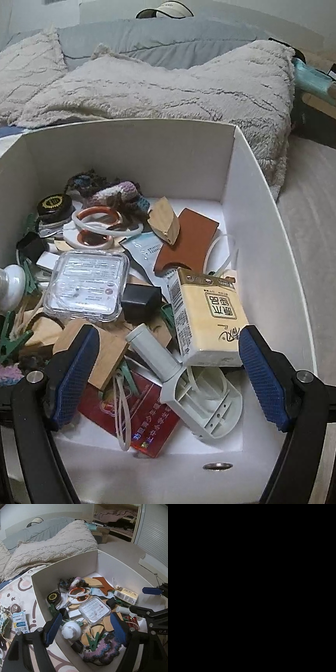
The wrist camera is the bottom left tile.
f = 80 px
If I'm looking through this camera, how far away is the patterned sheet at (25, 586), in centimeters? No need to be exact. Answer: about 30cm
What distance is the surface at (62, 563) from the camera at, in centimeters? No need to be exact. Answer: about 24cm
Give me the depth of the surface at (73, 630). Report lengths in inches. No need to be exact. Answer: about 6in
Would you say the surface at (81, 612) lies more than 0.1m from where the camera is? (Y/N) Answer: Y
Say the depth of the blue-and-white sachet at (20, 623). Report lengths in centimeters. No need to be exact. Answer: about 18cm
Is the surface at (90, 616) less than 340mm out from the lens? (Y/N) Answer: Y
